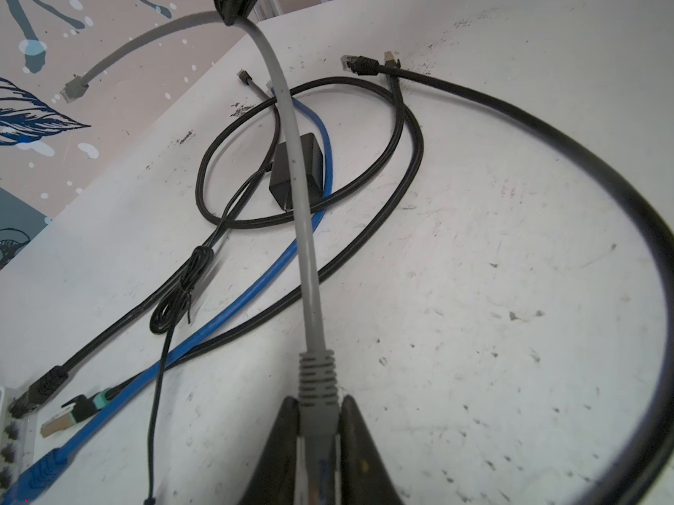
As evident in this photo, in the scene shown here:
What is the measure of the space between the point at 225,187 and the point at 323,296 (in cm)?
16.7

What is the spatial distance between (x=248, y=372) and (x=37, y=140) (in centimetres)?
49.9

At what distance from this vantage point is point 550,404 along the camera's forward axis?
114 mm

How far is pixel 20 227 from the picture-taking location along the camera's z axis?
0.383m

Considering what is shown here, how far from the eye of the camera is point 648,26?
0.665 ft

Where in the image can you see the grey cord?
(298, 197)

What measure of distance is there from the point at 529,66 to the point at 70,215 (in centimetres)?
53.7

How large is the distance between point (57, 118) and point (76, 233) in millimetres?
207

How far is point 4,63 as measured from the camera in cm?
34.1

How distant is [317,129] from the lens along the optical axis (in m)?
0.273

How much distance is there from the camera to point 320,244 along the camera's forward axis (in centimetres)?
19.2

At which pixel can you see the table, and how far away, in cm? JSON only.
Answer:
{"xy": [505, 284], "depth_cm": 14.2}

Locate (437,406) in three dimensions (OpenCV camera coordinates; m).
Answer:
(0.041, 0.060, 0.123)

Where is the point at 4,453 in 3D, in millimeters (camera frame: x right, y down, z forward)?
(-206, 116, 163)

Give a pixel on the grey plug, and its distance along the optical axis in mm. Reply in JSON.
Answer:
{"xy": [315, 384], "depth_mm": 91}

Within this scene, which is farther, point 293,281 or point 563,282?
point 293,281

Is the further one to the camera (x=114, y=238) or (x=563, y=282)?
(x=114, y=238)

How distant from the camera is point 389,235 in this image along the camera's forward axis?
0.178m

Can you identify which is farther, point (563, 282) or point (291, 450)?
point (563, 282)

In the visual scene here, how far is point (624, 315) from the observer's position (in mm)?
122
